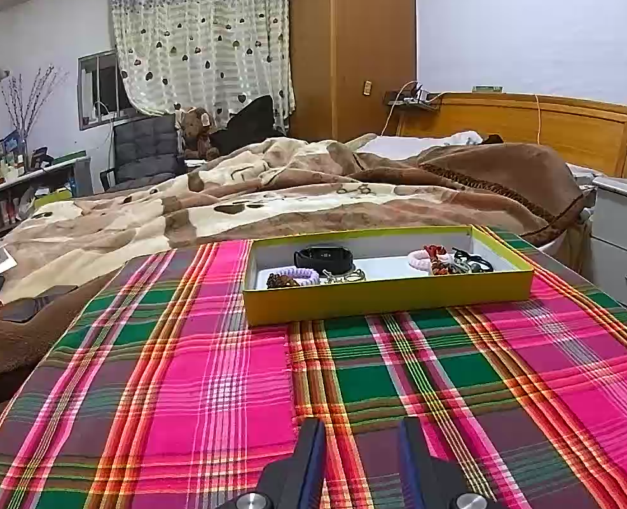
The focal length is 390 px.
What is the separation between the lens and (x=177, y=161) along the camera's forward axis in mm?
2433

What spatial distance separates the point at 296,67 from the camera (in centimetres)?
255.1

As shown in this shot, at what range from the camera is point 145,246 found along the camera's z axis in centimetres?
79.1

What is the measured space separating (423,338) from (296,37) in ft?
8.905

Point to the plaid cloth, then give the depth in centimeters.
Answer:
(217, 392), 25.3 centimeters

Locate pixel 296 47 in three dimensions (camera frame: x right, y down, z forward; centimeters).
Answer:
(-16.0, -147.5, 250.0)

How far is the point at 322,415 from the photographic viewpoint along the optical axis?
0.742 feet

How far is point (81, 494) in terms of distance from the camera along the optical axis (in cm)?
16.5

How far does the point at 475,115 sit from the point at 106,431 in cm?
192.4

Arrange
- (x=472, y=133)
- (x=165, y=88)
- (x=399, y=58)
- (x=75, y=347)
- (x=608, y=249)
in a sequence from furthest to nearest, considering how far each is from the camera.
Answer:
(x=165, y=88)
(x=399, y=58)
(x=472, y=133)
(x=608, y=249)
(x=75, y=347)

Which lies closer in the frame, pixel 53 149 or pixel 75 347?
pixel 75 347

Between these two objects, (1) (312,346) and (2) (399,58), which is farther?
(2) (399,58)

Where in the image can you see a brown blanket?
(306, 189)

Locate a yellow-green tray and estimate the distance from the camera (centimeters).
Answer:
(389, 300), 34.1 centimeters

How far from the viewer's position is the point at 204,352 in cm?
30.0

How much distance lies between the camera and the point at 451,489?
0.074 metres

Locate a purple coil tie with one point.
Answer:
(303, 276)

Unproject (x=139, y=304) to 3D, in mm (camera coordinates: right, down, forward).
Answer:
(-193, 48, 399)

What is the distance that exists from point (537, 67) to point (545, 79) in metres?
0.078

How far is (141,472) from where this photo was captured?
0.185 metres

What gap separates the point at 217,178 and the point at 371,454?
52.91 inches
